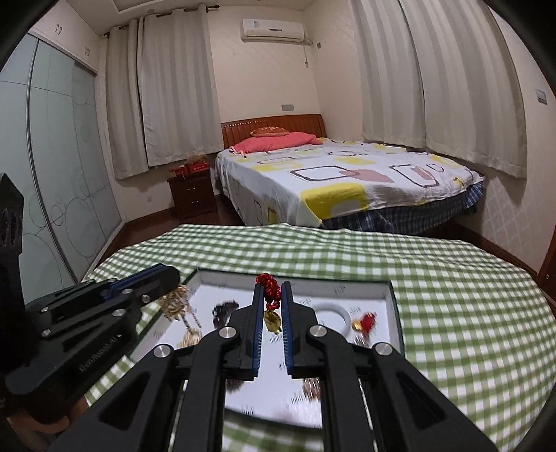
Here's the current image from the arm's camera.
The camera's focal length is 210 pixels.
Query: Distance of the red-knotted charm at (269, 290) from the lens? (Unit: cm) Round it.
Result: About 12 centimetres from the camera.
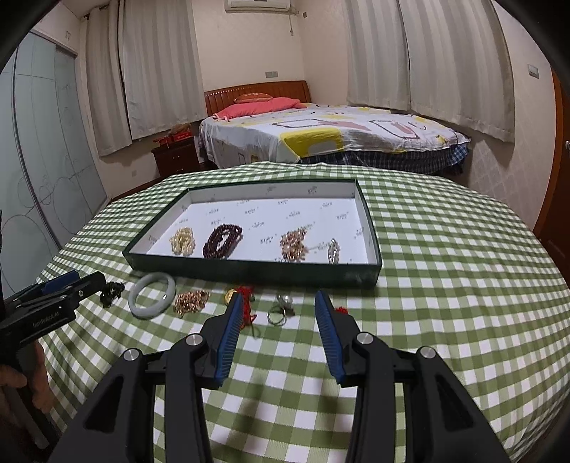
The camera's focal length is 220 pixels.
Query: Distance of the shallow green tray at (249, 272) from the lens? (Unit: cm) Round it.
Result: About 22 centimetres from the camera.
